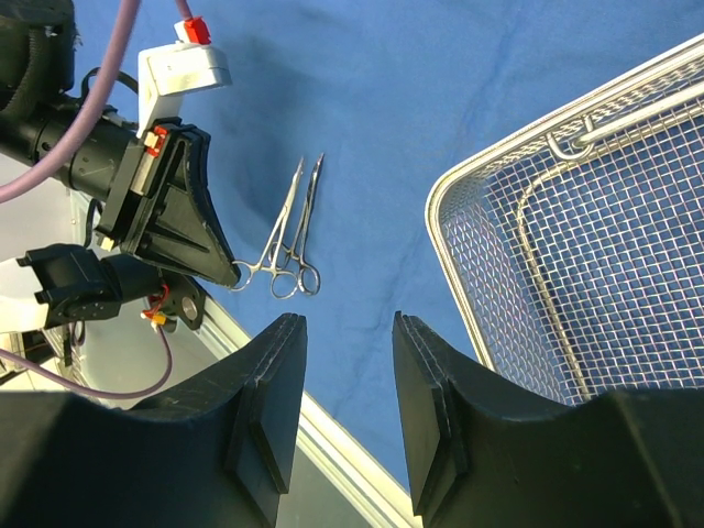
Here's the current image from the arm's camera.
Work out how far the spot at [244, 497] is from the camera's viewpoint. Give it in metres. Approximately 0.069 meters.
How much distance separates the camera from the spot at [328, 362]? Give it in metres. Approximately 0.397 meters.
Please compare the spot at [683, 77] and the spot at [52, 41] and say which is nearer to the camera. The spot at [683, 77].
